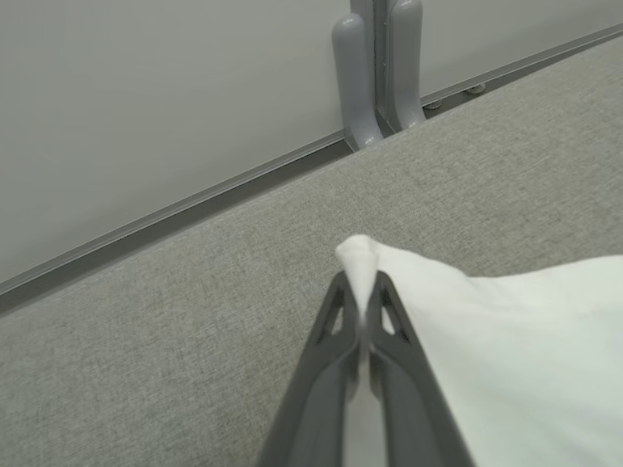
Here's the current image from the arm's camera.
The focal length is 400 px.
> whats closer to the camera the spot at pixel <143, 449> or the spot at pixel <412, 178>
The spot at pixel <143, 449>
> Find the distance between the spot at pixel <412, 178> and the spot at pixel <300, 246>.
0.064 m
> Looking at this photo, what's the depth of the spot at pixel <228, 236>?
0.195 m
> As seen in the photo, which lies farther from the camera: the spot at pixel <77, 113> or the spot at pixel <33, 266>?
The spot at pixel <33, 266>
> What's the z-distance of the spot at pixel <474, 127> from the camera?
0.204 m
